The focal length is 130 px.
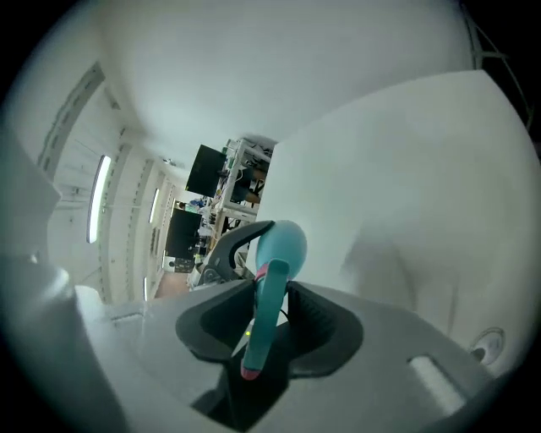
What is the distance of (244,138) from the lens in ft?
5.320

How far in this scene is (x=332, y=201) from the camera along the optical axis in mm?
289

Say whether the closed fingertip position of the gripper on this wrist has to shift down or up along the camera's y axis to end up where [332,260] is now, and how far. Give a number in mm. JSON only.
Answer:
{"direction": "down", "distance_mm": 39}

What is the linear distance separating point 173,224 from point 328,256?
5.676 feet

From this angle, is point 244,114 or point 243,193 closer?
point 244,114

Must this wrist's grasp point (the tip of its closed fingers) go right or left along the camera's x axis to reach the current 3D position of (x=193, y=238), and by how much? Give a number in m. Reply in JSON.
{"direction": "left", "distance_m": 1.023}

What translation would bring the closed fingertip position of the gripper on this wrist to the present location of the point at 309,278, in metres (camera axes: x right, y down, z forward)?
(0.099, 0.097, 0.183)

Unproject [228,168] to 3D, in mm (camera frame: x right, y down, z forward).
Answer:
(-570, -639, 1557)

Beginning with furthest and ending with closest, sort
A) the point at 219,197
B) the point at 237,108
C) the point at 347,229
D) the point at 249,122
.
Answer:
the point at 219,197, the point at 249,122, the point at 237,108, the point at 347,229

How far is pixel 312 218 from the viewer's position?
1.085ft

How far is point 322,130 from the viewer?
1.195 feet

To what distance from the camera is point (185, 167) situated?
256.2cm

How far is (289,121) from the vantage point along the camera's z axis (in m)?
1.179

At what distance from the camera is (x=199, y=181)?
143.2cm

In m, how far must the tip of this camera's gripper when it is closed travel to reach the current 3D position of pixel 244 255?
1.942

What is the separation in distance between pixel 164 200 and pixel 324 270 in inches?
245.48

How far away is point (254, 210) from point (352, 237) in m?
1.561

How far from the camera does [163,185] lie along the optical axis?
14.019 ft

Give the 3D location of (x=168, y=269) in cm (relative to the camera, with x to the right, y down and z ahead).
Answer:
(-443.1, 221.6, 434.3)

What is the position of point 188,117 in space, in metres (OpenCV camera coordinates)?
(-1.079, -1.292, 1.224)

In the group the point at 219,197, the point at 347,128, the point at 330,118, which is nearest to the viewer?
the point at 347,128

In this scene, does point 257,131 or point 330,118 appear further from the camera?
point 257,131

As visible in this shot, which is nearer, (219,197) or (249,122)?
(249,122)

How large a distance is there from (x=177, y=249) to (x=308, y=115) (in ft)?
7.041

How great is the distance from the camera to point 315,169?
0.358m

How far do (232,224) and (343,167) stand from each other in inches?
113.47

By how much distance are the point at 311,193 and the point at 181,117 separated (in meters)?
1.996
